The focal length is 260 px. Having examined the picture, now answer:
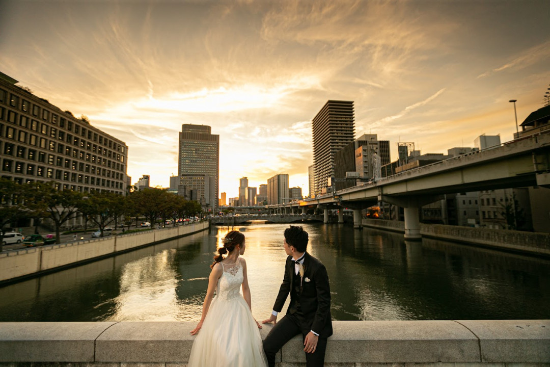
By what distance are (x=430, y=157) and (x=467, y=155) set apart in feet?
198

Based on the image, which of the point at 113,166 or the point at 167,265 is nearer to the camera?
the point at 167,265

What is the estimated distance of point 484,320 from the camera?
3.90m

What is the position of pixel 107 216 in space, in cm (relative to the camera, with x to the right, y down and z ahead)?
(-2533, 497, 3862)

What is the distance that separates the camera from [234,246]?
4.13m

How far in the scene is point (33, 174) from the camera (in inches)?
2051

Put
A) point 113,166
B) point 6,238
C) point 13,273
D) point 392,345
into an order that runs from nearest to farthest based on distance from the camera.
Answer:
point 392,345, point 13,273, point 6,238, point 113,166

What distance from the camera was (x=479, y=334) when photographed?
143 inches

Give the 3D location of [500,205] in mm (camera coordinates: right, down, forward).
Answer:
(41828, 4008, 47250)

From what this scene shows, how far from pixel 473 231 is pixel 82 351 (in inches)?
1639

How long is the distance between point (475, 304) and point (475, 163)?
49.7ft

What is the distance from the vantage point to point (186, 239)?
5056cm

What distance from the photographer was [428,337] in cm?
362

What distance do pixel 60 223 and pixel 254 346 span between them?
32.8 meters

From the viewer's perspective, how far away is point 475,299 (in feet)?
49.5

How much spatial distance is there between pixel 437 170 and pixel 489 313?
62.4 feet

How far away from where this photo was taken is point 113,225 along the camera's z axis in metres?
70.5

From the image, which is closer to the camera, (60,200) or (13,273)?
(13,273)

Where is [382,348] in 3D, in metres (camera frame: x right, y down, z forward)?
(1.51, 2.31, 3.57)

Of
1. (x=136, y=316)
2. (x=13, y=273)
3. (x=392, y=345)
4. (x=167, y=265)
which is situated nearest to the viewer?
(x=392, y=345)

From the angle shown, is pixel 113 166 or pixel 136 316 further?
pixel 113 166

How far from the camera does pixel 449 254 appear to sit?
28.4 meters

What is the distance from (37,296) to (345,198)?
60.0 meters
